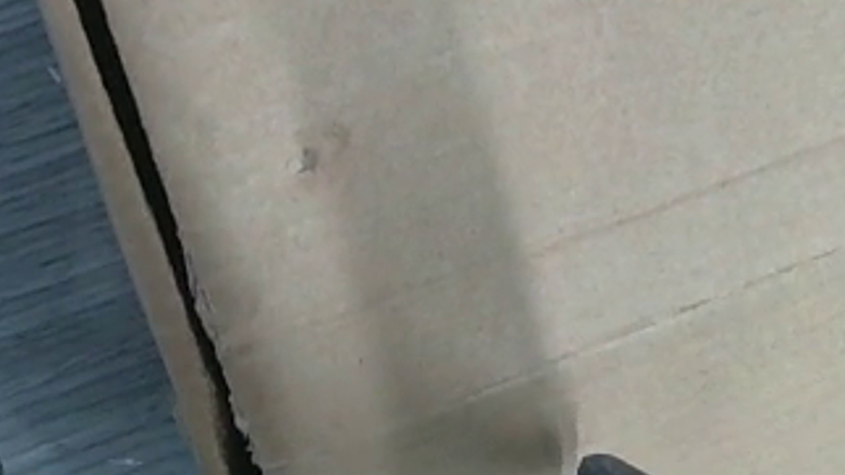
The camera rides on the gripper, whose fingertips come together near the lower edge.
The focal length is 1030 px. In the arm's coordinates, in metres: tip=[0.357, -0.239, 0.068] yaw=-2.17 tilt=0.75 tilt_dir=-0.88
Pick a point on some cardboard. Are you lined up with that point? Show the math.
Cardboard: pixel (623, 82)
Spot straight below the gripper: (274, 459)
Error right in the image ≈ 0.050 m
Error up in the image ≈ 0.055 m
Image right, in the arm's axes = (cos(yaw), sin(yaw)) = (cos(-2.17), sin(-2.17)) = (-0.564, -0.826)
Image up, in the arm's axes = (-sin(yaw), cos(yaw)) = (0.826, -0.564)
Move = error right × image right + error up × image up = 0.050 × (-0.564, -0.826) + 0.055 × (0.826, -0.564) = (0.017, -0.072) m
Target = tip + move = (0.357, -0.239) + (0.017, -0.072) = (0.374, -0.311) m
Length of the move = √(0.017² + (-0.072)²) = 0.074 m
Lined up (within 0.02 m)? 0.074 ≥ 0.02, so no
